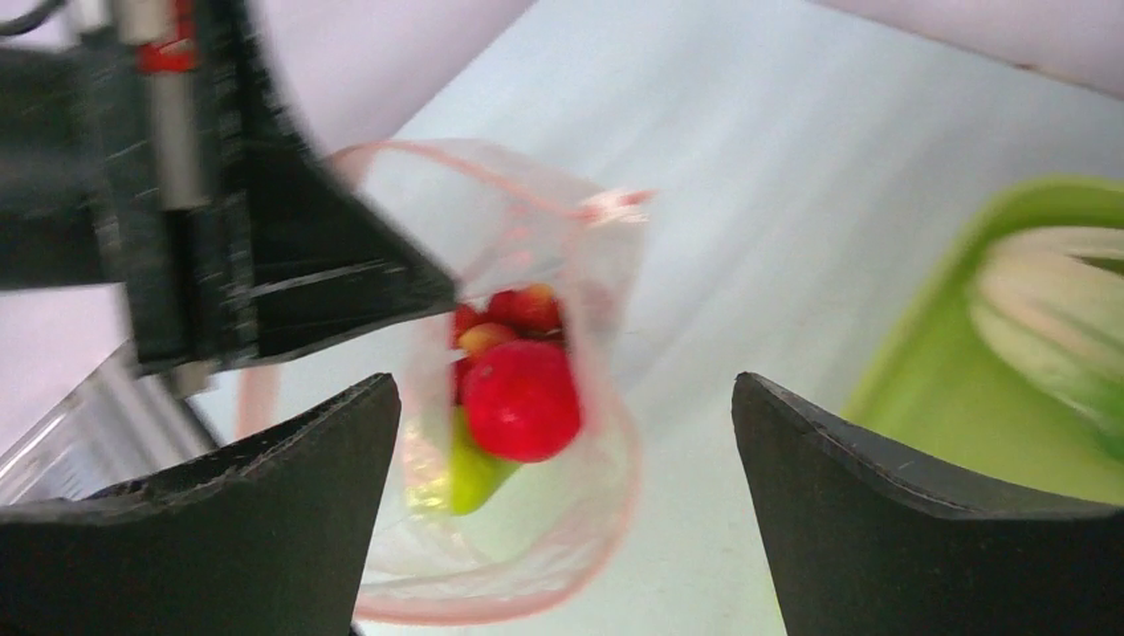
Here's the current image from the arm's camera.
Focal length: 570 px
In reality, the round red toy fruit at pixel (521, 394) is 6 cm wide.
